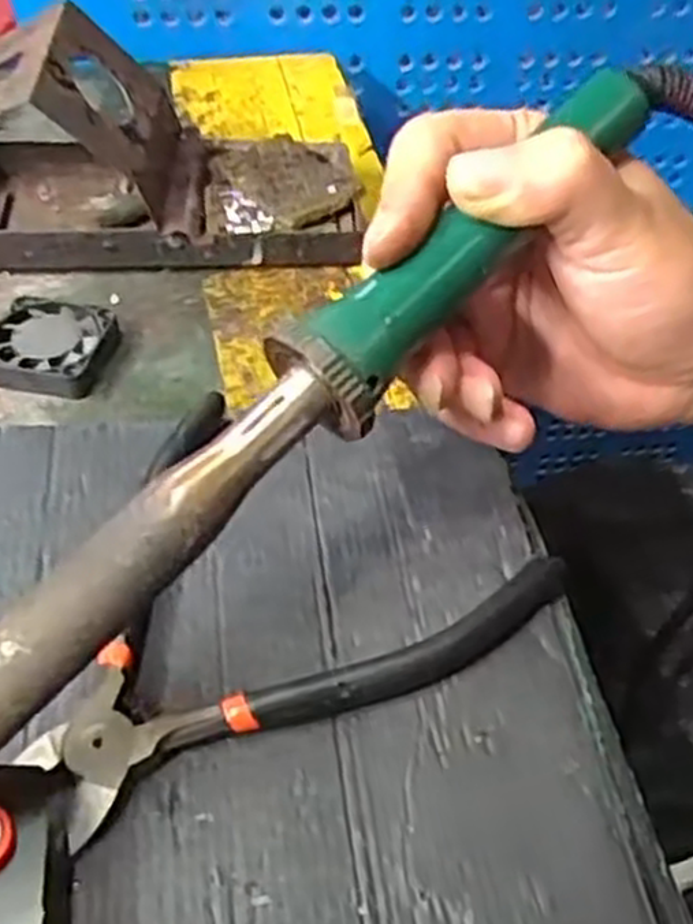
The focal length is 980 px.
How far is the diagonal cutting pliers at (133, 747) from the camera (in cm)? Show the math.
Opposite edges: (71, 794), (564, 562)
Real span parallel to the image plane: about 15.1 cm
Span in pixels = sqrt((564 - 71)^2 + (794 - 562)^2) = 545 px
Distance from the camera = focal length * real span / span in pixels = 980 * 15.1 / 545 = 27.2 cm
